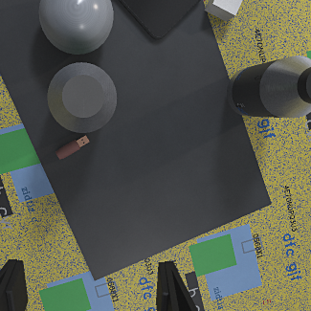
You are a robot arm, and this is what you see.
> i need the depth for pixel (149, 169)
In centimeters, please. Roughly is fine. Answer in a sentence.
Seen from the camera, pixel (149, 169) lies at a depth of 44 cm.
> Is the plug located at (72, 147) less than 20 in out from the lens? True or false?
true
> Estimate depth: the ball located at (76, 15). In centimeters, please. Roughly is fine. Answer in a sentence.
From where the picture was taken, the ball located at (76, 15) is about 34 cm away.
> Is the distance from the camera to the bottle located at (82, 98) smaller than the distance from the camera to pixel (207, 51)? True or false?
true
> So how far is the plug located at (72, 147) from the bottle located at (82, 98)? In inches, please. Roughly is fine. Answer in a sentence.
The direct distance between the plug located at (72, 147) and the bottle located at (82, 98) works out to 6 in.
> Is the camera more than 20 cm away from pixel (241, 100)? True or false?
true
